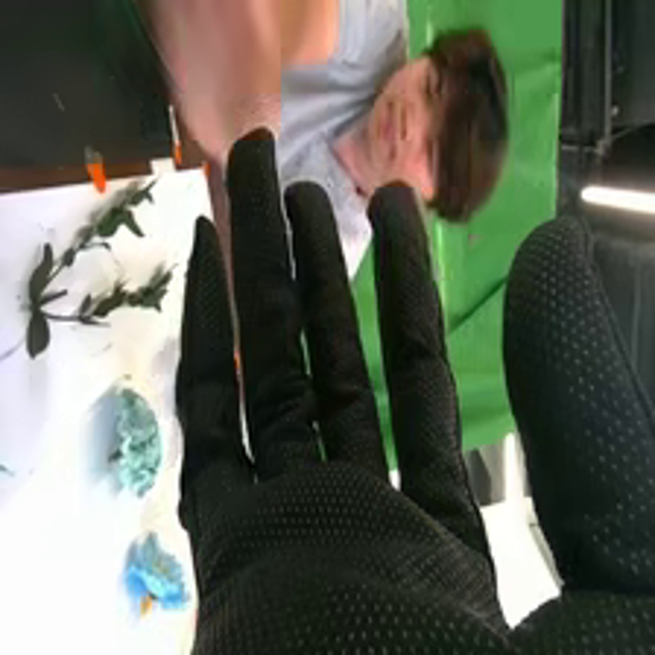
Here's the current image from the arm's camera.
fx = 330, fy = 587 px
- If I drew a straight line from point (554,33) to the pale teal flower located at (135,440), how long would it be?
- 186.0 cm.
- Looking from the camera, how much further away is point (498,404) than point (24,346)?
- 161.2 cm.
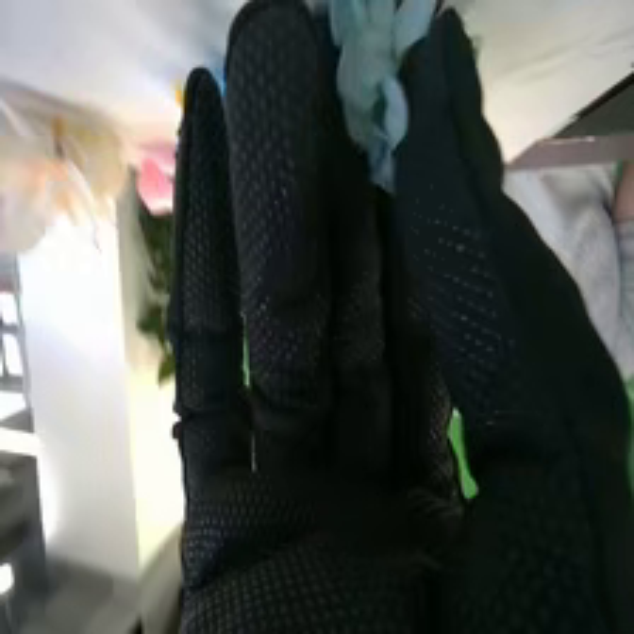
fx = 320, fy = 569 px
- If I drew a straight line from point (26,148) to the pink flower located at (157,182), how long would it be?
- 7.7 cm.
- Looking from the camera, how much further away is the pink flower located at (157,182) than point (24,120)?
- 7.6 cm.
